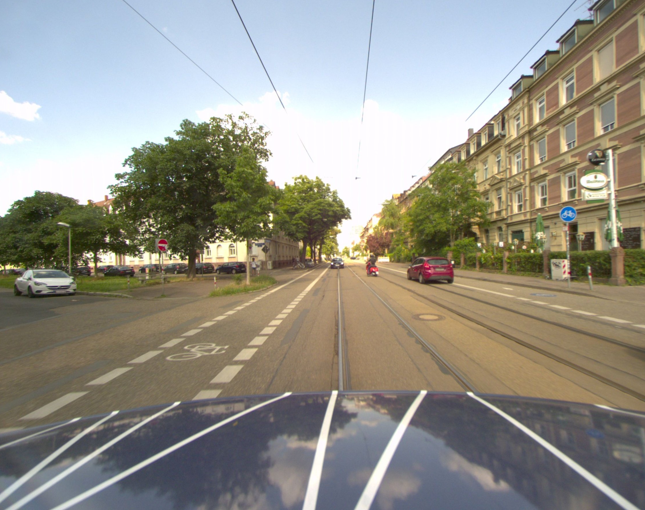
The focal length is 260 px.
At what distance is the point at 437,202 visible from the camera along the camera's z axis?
1151 inches

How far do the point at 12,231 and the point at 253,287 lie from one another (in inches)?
1142

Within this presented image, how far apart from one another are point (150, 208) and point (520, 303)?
75.7 feet

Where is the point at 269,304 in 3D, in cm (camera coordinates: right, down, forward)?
(-191, 184, 983)

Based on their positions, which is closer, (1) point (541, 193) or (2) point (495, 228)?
(1) point (541, 193)

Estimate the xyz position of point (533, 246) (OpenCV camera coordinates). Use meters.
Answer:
(18.10, -0.76, 21.45)

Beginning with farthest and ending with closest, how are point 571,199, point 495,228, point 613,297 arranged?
1. point 495,228
2. point 571,199
3. point 613,297

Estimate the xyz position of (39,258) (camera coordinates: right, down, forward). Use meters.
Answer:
(-27.29, 0.33, 27.03)

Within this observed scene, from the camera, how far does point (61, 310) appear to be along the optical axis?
34.9ft

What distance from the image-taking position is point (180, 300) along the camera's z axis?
12.7m

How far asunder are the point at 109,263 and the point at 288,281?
51862mm

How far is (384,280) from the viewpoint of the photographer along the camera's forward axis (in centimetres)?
1600

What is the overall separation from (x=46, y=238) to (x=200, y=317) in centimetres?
2940

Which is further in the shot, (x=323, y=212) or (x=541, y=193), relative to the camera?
(x=323, y=212)

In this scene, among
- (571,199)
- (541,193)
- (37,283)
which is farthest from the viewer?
(541,193)

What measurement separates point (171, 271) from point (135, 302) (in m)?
27.4

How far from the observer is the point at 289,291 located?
44.4 ft

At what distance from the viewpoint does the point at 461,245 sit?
22.5 m

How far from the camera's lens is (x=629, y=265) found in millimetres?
9800

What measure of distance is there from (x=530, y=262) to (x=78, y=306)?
74.8 feet

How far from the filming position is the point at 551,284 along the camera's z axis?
11288 millimetres

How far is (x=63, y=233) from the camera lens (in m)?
22.4

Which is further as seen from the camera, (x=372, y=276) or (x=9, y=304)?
(x=372, y=276)
